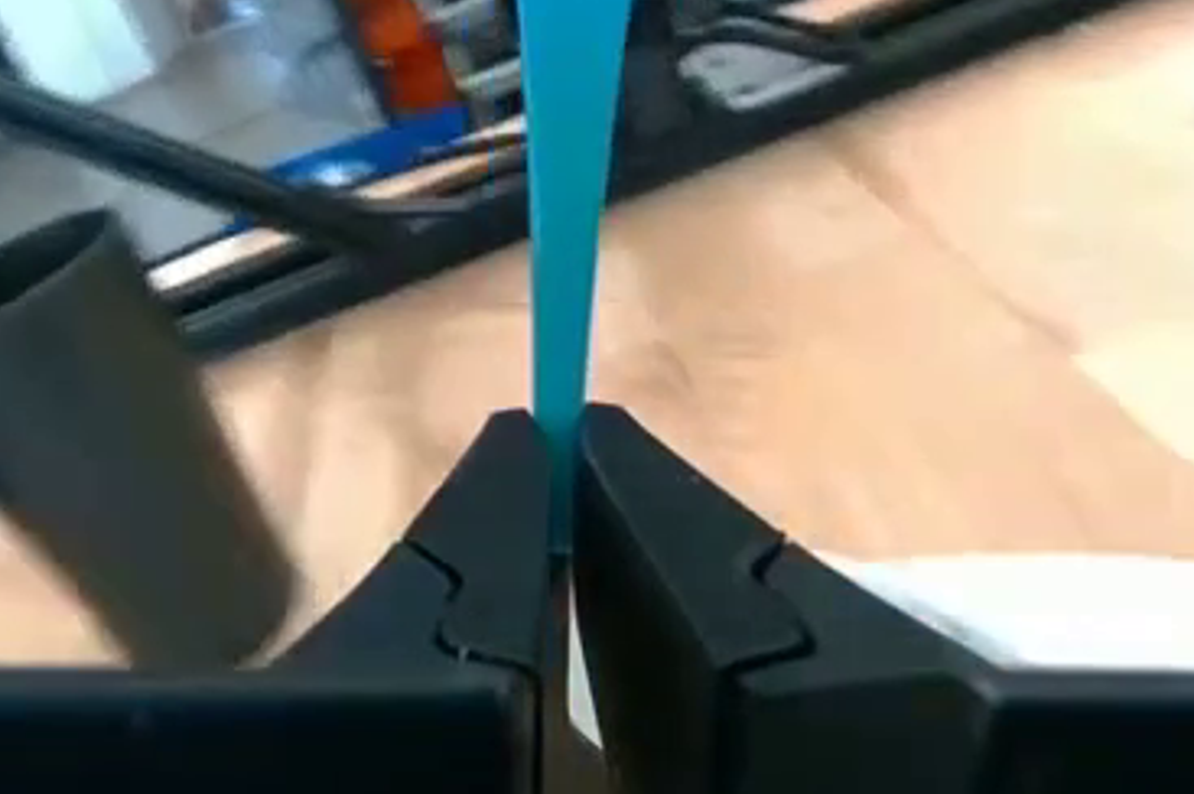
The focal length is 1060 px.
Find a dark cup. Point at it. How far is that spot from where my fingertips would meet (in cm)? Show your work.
Where the fingertips would meet: at (546, 449), depth ≈ 10.9 cm
Dark cup: at (40, 366), depth ≈ 25.9 cm
Ahead = object depth - fingertip depth = 25.9 - 10.9 = 15.0 cm
Right of the fingertips ≈ -11.0 cm
Down from the fingertips ≈ 0.5 cm
Straight-line distance = sqrt(ahead^2 + right^2 + down^2) = sqrt(15.0^2 + (-11.0)^2 + 0.5^2) = 18.6 cm
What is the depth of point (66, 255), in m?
0.311
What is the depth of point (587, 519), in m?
0.087
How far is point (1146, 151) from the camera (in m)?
0.349
